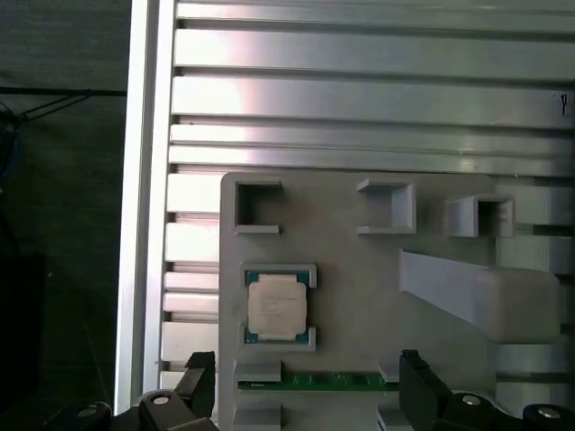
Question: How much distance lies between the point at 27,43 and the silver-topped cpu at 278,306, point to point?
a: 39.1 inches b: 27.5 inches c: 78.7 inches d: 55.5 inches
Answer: d

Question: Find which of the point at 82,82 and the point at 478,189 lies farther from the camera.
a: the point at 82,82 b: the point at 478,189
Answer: a

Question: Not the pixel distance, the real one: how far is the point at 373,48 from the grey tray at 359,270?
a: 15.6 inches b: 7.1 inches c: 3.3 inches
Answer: b

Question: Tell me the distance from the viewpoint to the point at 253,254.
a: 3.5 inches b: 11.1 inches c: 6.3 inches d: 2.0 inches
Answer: b

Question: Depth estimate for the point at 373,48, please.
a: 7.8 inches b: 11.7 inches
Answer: b

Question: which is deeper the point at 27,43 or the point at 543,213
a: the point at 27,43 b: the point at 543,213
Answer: a

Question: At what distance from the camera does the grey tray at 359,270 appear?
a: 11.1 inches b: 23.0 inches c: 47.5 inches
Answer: a

